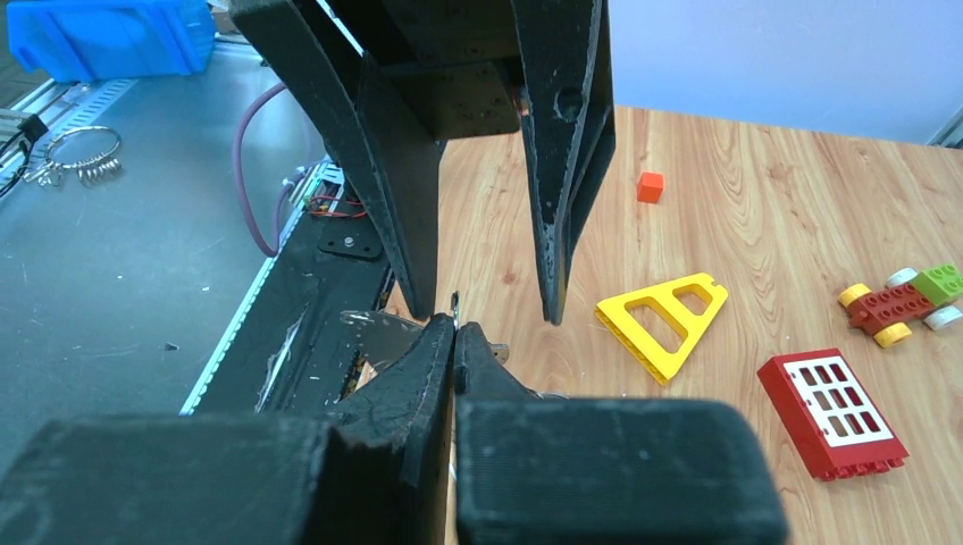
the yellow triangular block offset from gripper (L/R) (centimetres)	17.2 to the right
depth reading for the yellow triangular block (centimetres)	44.2
